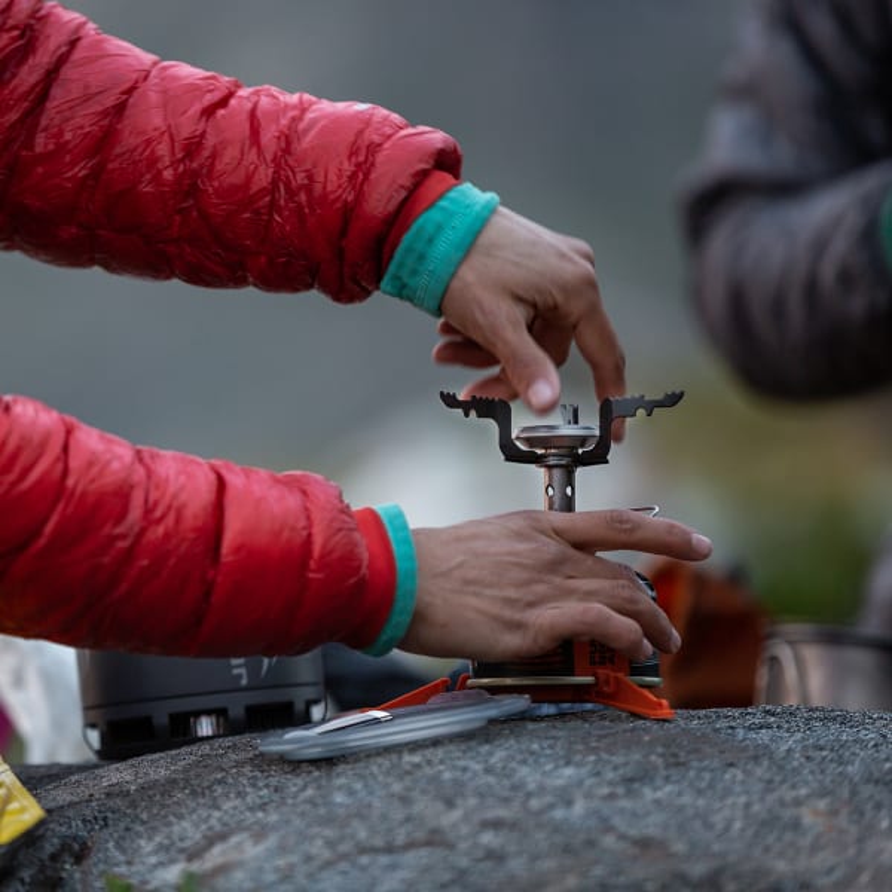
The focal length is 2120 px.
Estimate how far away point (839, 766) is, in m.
1.084
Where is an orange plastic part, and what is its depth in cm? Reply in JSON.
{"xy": [558, 693], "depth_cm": 120.6}
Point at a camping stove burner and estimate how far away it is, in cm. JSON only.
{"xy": [559, 495], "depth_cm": 122.2}
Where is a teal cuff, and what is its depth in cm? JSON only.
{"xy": [403, 582], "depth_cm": 111.2}
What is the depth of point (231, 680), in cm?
140.9
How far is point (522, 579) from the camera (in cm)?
114.5
